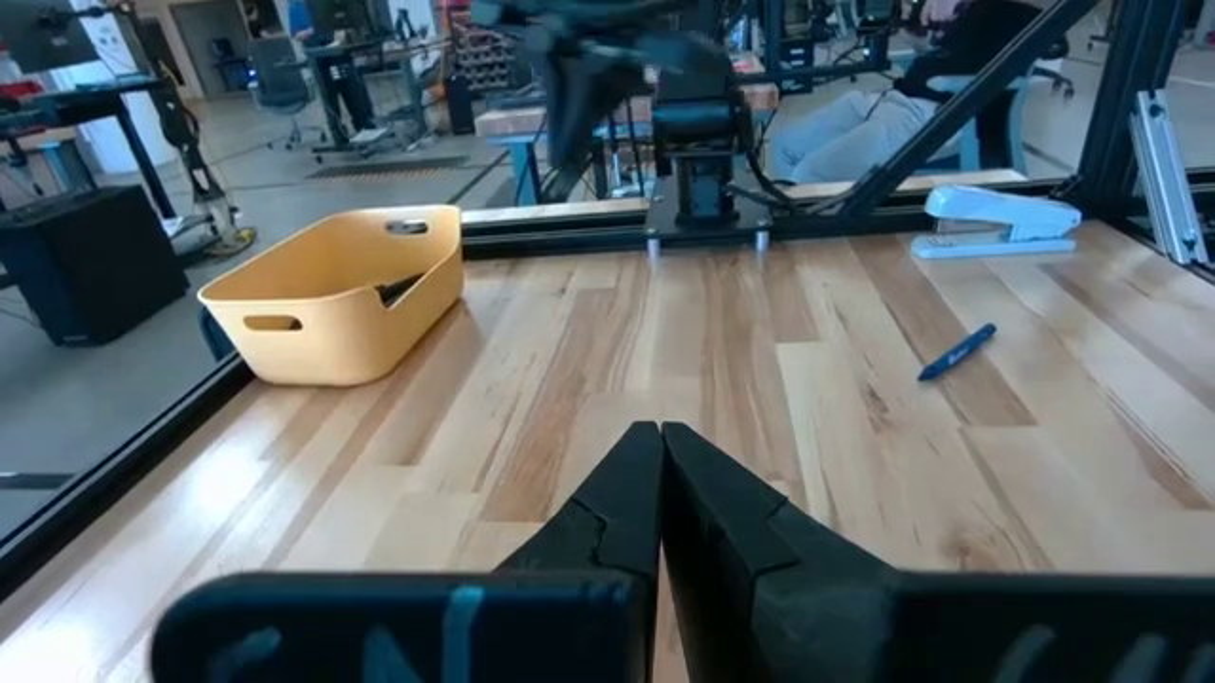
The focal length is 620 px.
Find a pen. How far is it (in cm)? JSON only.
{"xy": [976, 340], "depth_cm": 40.9}
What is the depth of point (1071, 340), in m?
0.404
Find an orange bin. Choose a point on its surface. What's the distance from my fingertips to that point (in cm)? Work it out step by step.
Where the fingertips would meet: pixel (668, 454), depth ≈ 11.0 cm
Orange bin: pixel (317, 332), depth ≈ 42.7 cm
Forward = object depth - fingertip depth = 42.7 - 11.0 = 31.7 cm
Right of the fingertips ≈ -21.5 cm
Down from the fingertips ≈ -2.9 cm
Straight-line distance = √(forward² + right² + down²) = √(31.7² + (-21.5)² + (-2.9)²) = 38.4 cm
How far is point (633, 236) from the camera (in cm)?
63.3
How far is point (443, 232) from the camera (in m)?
0.579
